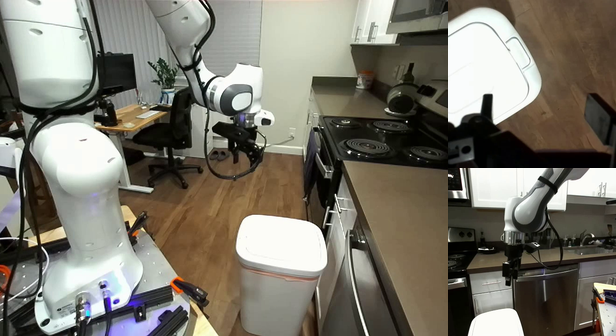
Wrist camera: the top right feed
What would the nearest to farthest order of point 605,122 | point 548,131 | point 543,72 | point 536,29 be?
1. point 605,122
2. point 536,29
3. point 543,72
4. point 548,131

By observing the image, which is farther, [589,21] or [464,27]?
[589,21]

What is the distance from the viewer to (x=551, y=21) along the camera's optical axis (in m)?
1.17

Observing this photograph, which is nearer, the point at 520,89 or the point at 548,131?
the point at 520,89

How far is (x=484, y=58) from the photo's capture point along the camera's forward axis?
54.3 cm

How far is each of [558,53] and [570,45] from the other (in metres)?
0.08

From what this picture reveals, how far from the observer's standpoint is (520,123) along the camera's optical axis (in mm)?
1410

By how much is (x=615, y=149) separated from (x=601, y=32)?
4.101 ft

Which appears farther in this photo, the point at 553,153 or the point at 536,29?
the point at 536,29

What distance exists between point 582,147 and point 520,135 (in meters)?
0.47

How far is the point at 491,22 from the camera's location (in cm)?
51.5

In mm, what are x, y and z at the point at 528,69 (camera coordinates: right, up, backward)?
(-9, 41, -588)

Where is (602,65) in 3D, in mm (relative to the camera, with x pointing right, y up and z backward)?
(417, 110, -1341)

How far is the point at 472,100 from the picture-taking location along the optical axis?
57.8 centimetres

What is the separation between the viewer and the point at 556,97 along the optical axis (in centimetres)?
137.6

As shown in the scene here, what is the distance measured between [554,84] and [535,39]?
1.026 ft

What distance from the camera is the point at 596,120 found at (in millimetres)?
159

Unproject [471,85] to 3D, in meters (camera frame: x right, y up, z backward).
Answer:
(-0.165, -0.003, -0.561)

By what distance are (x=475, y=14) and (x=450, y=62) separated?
13.6cm

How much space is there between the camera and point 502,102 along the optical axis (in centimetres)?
60.3

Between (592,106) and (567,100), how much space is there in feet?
4.11

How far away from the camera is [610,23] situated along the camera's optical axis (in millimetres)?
1238

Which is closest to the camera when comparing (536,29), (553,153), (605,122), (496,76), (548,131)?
(553,153)
